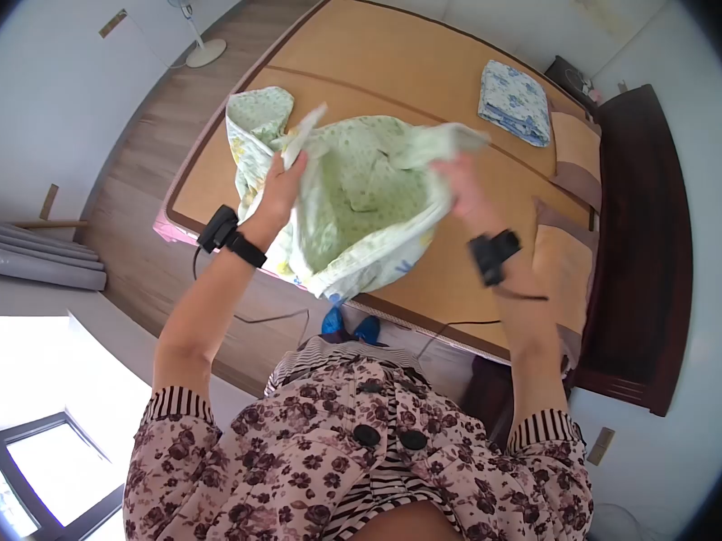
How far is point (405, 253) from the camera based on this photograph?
0.643 meters

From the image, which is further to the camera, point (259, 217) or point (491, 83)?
point (491, 83)

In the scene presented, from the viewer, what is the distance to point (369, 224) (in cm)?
97.0

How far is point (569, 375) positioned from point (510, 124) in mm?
1233

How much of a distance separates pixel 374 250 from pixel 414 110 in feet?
2.684

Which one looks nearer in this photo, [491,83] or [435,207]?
[435,207]

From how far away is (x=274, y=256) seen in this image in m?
0.782

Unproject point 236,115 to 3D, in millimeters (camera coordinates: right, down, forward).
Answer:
(-566, -716, 1044)

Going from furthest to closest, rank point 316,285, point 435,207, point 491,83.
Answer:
1. point 491,83
2. point 316,285
3. point 435,207

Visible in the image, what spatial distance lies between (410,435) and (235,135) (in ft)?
3.884

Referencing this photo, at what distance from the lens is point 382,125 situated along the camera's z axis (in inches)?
39.80

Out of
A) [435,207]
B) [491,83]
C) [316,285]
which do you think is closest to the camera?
[435,207]

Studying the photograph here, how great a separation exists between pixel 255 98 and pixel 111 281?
5.138ft

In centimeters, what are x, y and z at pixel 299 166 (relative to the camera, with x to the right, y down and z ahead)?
(-8.8, -15.1, 37.6)

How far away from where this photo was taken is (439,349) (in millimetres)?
1460

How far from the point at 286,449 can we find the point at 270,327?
1.288 m

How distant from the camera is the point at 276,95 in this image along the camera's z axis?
40.44 inches

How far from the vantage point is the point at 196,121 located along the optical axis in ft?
5.636

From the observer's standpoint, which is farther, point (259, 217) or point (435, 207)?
point (435, 207)

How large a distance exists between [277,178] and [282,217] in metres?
0.054

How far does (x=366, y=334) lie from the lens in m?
1.380

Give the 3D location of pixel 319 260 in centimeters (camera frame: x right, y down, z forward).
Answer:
(-11.4, -2.7, 75.2)

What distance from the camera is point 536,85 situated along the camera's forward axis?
1019 millimetres
